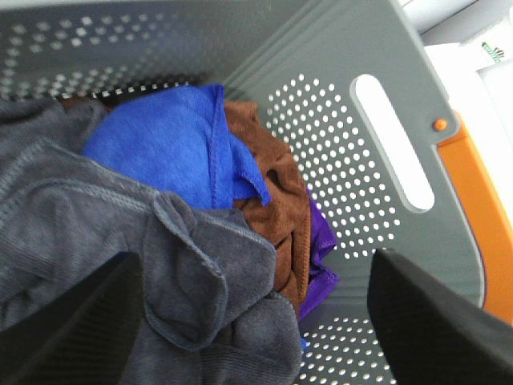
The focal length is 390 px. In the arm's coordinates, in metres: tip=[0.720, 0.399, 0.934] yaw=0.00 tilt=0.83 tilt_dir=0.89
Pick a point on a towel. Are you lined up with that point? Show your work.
Towel: at (282, 220)
Going straight down, the gripper lands at: (112, 276)
Gap right in the picture ≈ 0.125 m
Gap up in the picture ≈ 0.042 m
Picture right, in the arm's axes = (cos(yaw), sin(yaw)) = (cos(0.00), sin(0.00)) = (1.000, 0.000)
Picture up, in the arm's axes = (-sin(yaw), cos(yaw)) = (0.000, 1.000)
Move = gap right · picture right + gap up · picture up = 0.125 · (1.000, 0.000) + 0.042 · (0.000, 1.000) = (0.125, 0.042) m
Goal = tip + move = (0.720, 0.399) + (0.125, 0.042) = (0.845, 0.441) m
Length of the move = √(0.125² + 0.042²) = 0.132 m
Lined up (within 0.02 m)? 0.132 ≥ 0.02, so no
